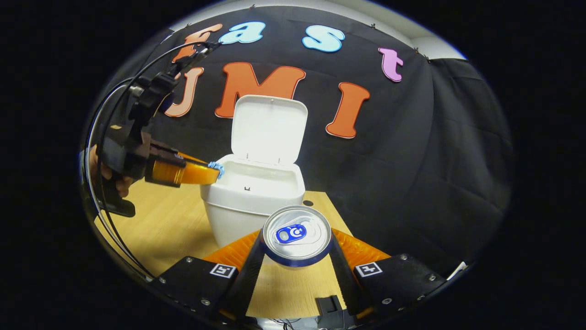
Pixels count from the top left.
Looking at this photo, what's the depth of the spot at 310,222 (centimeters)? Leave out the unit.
13.0
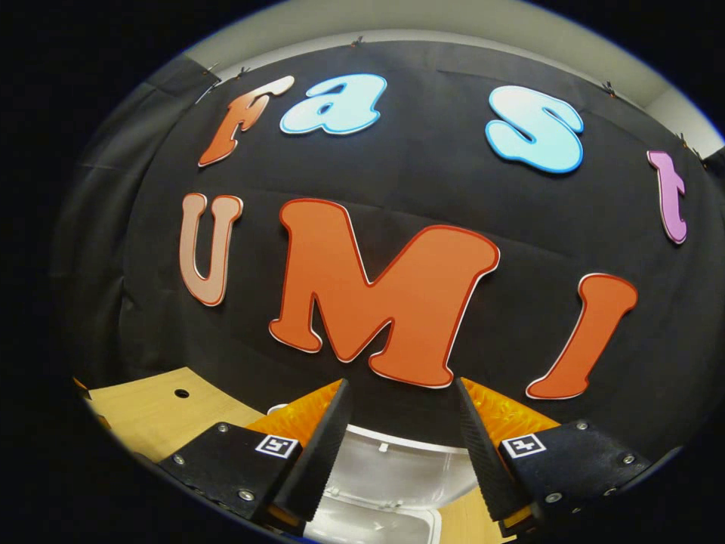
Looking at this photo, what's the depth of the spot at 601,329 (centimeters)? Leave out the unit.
24.1
